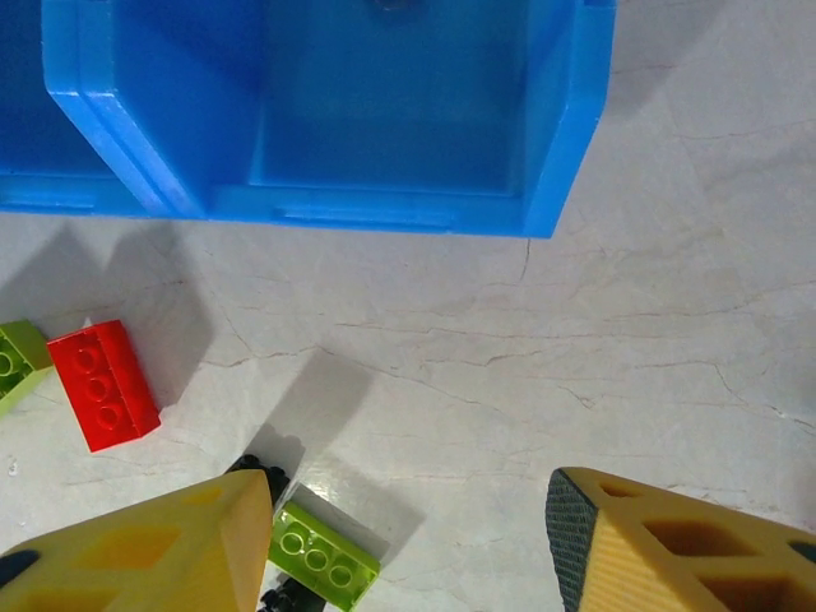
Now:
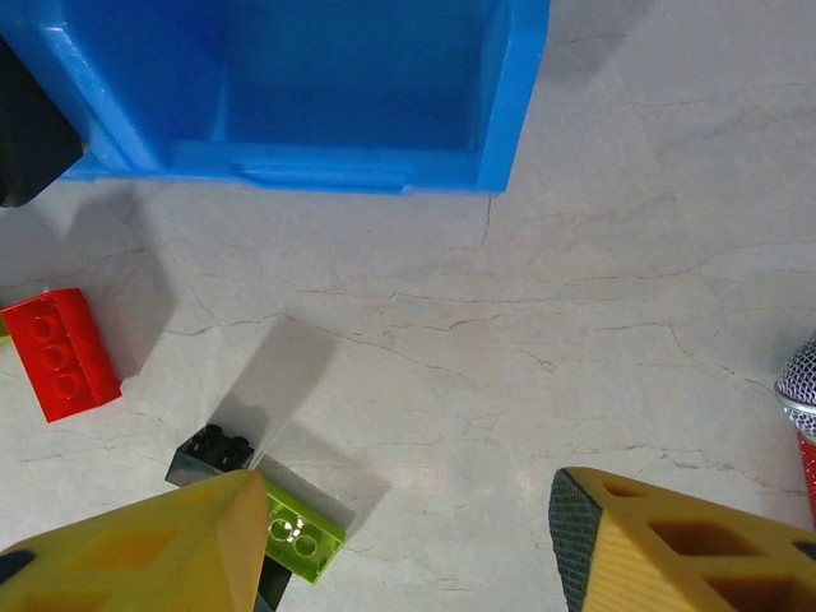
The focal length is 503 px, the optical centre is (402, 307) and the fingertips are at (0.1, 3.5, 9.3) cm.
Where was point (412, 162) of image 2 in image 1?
[455, 206]
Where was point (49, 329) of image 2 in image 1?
[92, 361]
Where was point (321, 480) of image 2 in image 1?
[356, 510]
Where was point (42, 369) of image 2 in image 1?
[85, 400]
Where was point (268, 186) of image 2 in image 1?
[306, 225]
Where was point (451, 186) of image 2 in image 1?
[495, 230]
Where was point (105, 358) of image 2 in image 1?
[144, 388]
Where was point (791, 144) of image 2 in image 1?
out of view
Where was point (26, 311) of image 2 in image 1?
[69, 344]
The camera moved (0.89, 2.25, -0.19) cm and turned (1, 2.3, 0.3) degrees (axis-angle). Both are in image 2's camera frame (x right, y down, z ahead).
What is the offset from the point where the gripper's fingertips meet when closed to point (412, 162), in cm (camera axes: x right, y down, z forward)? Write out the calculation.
Match in image 1: (455, 206)
Lens distortion: small
Without the rotation = (455, 206) rotated by (-1, -2.3, -0.3) degrees = (434, 215)
Parallax in y = 215 - 162 = 53 px
Pixels from centre = 215 - 307 = -92 px
Depth = (focal length * move down - pixels from centre * move ahead) / parallax = (503 * 2.25 - (-92) * (-0.19)) / 53 = (1131.75 - 17.48) / 53 = 1114.27 / 53 = 21.0 cm
Right of the camera = (x - centre x) * depth / focal length = (412 - 402) * 21.0 / 503 = 0.4 cm
Down from the camera = (y - centre y) * depth / focal length = (162 - 307) * 21.0 / 503 = -6.1 cm
Offset = (right, down, depth) - fingertips = (0.4, -6.1, 21.0) - (0.1, 3.5, 9.3) = (0.3, -9.6, 11.7) cm
Between the fingers? no
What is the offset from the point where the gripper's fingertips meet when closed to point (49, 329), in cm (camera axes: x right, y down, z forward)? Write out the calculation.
Match in image 1: (92, 361)
Lens distortion: small
Without the rotation = (92, 361) rotated by (-1, -2.3, -0.3) degrees = (63, 373)
Parallax in y = 373 - 329 = 44 px
Pixels from centre = 373 - 307 = 66 px
Depth = (focal length * move down - pixels from centre * move ahead) / parallax = (503 * 2.25 - 66 * (-0.19)) / 44 = (1131.75 - (-12.54)) / 44 = 1144.29 / 44 = 26.0 cm
Right of the camera: about -18.5 cm
Down from the camera: about 1.1 cm
Offset = (right, down, depth) - fingertips = (-18.5, 1.1, 26.0) - (0.1, 3.5, 9.3) = (-18.6, -2.4, 16.7) cm
Between the fingers? no
